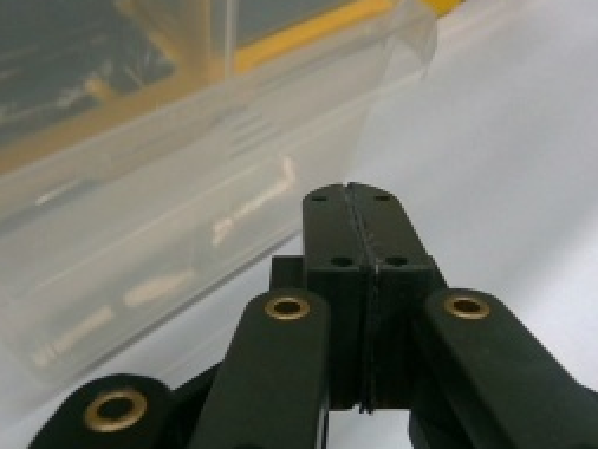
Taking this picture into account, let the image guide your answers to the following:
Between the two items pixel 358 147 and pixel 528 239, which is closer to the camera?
pixel 528 239

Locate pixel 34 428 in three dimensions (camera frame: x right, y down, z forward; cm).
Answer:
(-8.0, 6.2, 15.3)

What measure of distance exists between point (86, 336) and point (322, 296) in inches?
4.36

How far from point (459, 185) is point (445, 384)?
7.18 inches

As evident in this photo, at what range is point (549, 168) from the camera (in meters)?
0.251

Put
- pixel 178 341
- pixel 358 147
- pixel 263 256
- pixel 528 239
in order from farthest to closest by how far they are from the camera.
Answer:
pixel 358 147
pixel 528 239
pixel 263 256
pixel 178 341

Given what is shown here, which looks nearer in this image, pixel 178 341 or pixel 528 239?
pixel 178 341

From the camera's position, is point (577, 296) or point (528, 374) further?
point (577, 296)

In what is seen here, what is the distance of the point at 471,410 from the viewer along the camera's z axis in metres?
0.059

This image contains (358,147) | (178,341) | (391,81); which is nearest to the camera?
(178,341)

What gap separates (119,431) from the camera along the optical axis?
0.188 feet

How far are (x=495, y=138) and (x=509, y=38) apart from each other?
0.096m

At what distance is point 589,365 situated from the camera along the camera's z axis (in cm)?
18.7

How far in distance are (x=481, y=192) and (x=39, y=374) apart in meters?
0.192

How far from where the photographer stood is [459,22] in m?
0.321

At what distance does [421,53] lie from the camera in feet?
0.958

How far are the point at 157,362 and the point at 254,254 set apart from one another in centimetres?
5.5

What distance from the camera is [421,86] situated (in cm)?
27.8

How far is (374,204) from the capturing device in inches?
4.21

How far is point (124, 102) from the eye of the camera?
0.683 feet

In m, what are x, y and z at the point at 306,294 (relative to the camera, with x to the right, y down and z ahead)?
(0.001, 0.011, 0.080)

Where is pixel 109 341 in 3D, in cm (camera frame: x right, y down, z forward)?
(-6.3, 3.9, 17.1)

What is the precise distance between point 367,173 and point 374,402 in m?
0.158
